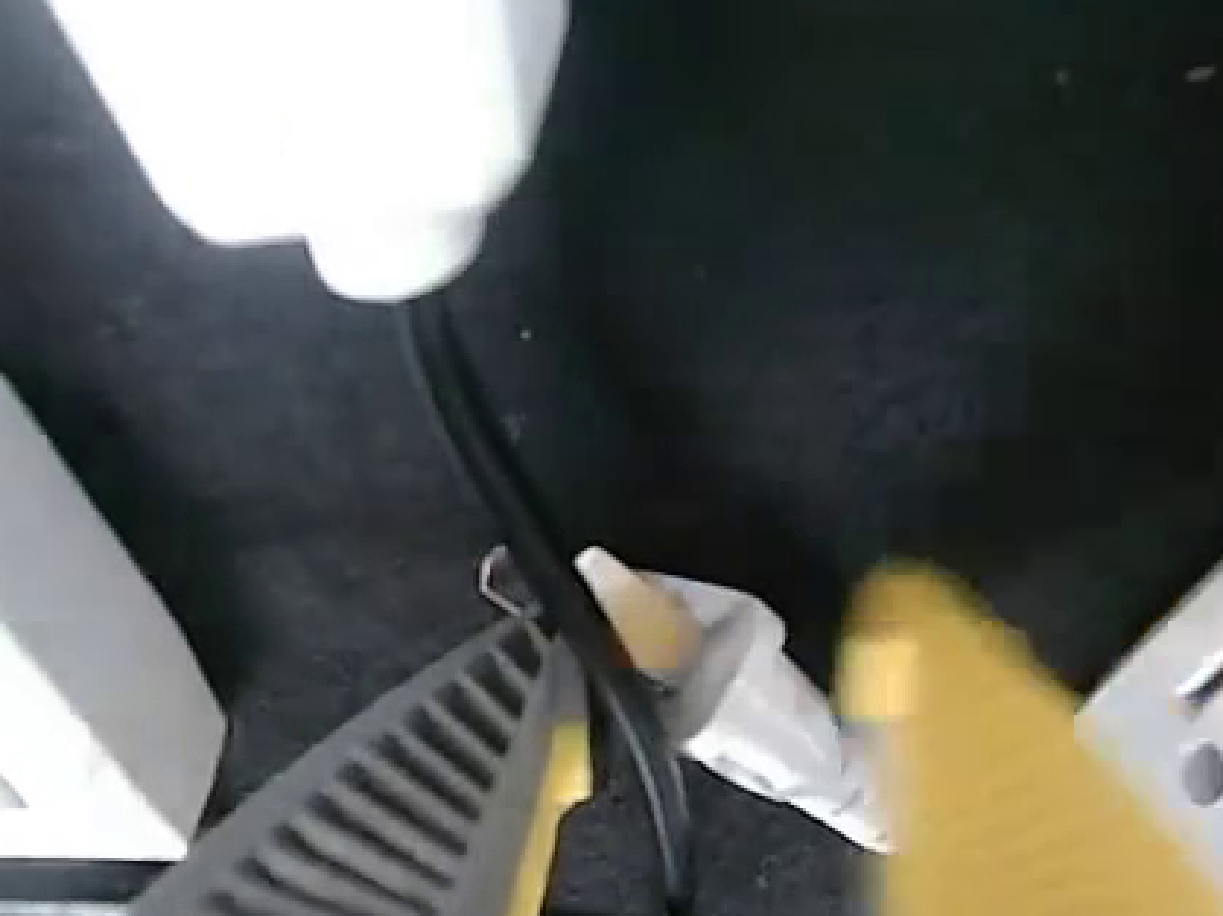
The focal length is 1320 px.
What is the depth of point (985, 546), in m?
0.12
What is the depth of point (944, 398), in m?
0.11
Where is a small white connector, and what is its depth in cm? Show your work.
Position in the image: (742, 710)
Edge pixels: (677, 739), (790, 662)
Span in the image = √((790 − 677)² + (739 − 662)²) = 137 px
Real span ≈ 1.3 cm
Depth = focal length × real span / span in the image = 1320 × 1.3 / 137 = 12.5 cm
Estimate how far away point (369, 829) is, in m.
0.10
